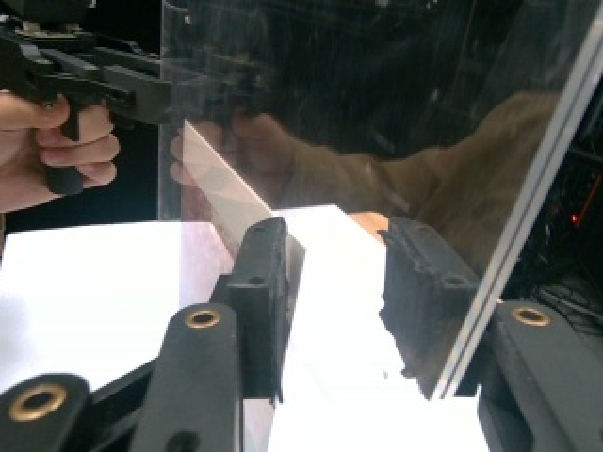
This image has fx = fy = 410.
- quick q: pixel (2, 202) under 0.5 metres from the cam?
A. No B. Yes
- B.
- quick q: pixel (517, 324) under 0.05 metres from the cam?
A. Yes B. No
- B.
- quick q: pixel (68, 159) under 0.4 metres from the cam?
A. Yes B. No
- A.
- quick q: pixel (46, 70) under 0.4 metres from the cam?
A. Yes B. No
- A.
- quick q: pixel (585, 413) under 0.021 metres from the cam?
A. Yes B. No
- B.
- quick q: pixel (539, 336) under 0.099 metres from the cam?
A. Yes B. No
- A.
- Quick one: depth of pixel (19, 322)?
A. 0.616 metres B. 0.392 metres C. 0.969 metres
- B.
